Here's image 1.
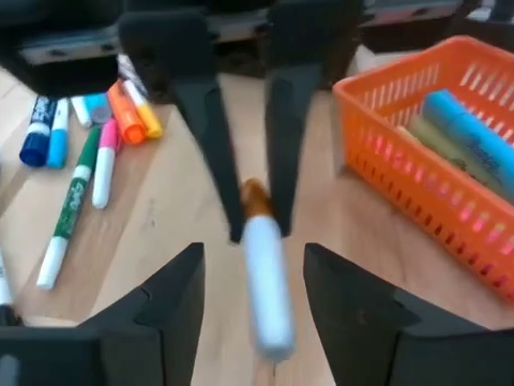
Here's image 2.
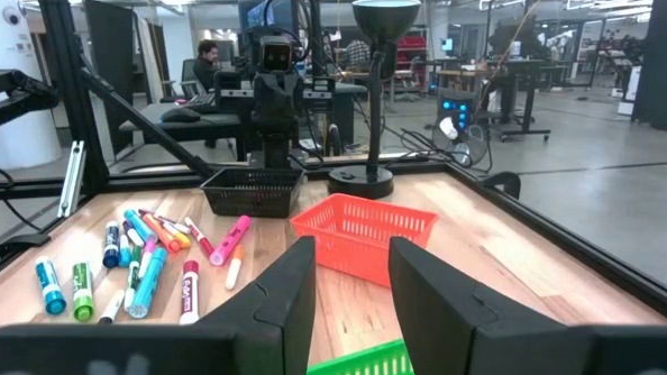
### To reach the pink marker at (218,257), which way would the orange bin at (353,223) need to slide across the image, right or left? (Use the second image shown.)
Left.

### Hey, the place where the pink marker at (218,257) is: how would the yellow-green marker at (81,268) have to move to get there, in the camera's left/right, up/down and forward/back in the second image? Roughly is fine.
Right 0.15 m / up 0.01 m / forward 0.04 m.

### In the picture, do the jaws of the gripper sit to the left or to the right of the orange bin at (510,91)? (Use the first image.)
Left.

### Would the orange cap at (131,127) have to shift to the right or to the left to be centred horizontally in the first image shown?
Right.

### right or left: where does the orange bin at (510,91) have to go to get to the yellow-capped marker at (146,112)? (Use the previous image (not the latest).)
Left.

